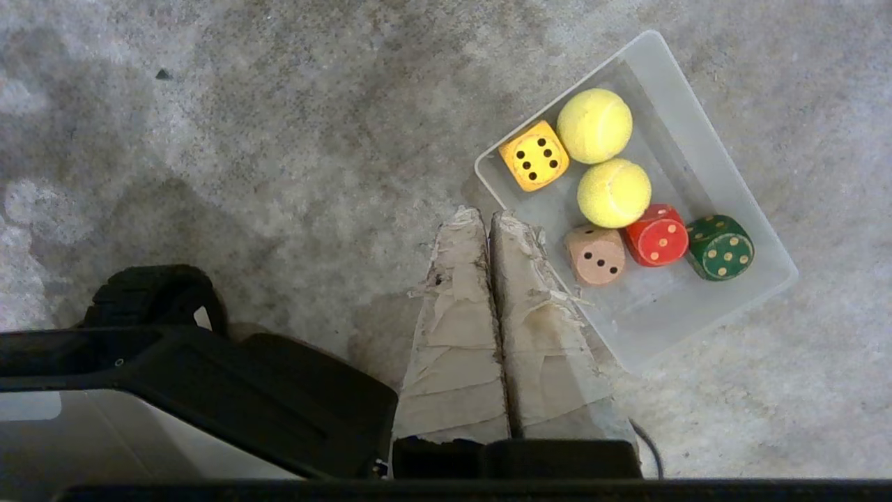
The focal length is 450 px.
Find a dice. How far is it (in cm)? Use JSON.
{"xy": [534, 154], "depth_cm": 39.1}
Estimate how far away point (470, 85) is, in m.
0.426
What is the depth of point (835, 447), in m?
0.540
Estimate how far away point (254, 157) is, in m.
0.461
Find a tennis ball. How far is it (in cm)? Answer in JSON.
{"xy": [596, 113], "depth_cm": 36.6}
